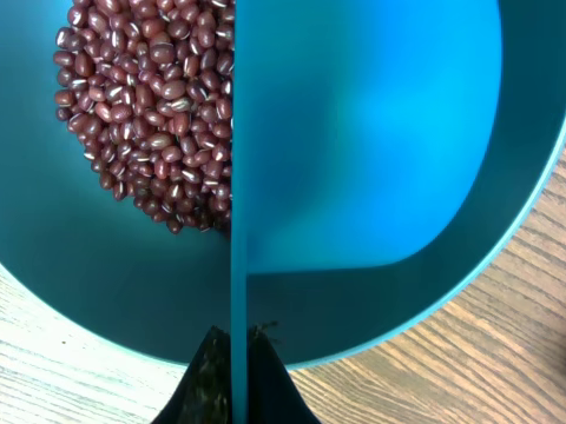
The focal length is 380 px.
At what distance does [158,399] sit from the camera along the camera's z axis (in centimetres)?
25.0

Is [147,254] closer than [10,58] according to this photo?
No

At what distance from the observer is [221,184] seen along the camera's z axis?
147mm

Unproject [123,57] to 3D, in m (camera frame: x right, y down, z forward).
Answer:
(-0.056, -0.054, 0.128)

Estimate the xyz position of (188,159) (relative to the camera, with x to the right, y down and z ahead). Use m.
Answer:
(-0.036, -0.020, 0.140)

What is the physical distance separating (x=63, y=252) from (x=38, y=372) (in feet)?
0.572

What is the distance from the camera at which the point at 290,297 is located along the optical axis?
13.9cm

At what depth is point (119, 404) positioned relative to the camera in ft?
0.820

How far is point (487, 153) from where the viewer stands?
126mm

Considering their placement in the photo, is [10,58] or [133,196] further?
[133,196]

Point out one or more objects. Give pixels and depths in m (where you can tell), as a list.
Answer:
- beans (149, 107): 0.132 m
- scoop (379, 141)

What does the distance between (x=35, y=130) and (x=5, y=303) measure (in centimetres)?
15.6

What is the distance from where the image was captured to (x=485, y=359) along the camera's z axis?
0.248 m

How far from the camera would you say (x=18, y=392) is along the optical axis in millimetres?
244

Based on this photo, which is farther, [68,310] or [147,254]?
[147,254]

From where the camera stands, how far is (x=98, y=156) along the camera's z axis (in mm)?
140

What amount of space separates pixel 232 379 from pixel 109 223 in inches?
3.87
